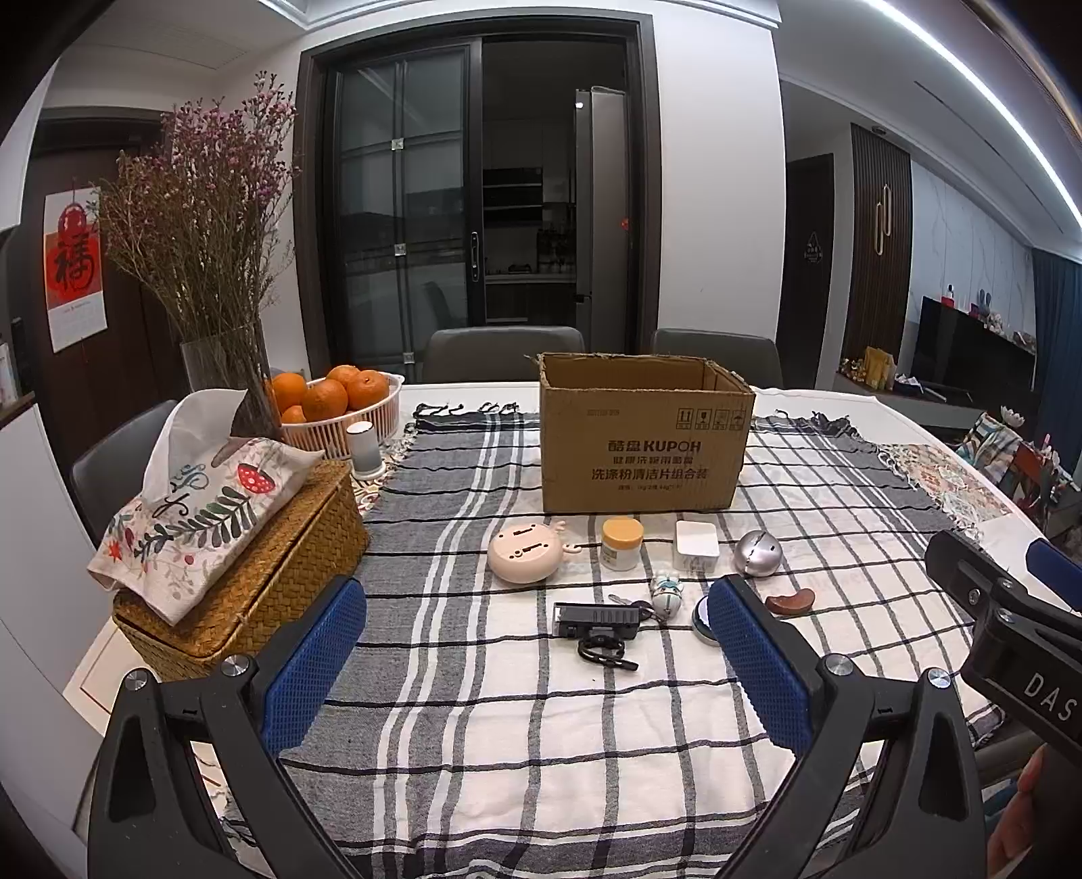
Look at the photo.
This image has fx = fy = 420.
Tell me if the yellow-lidded jar would slide into a 9 centimetres opening without touching the sides. True or false?
Answer: True
How long do you think the pink round gadget is? Spell it out.
Answer: Nine centimetres
Seen from the camera, which is farther off, the white charger or the small shoe keychain?
Answer: The white charger
Work out how far the wicker tissue box at [270, 574] is from the camera's viewpoint. Spell it out.
Answer: Twenty-five centimetres
Which one is closer to the lens, the black key fob or the small white cylinder, in this image?
Answer: The black key fob
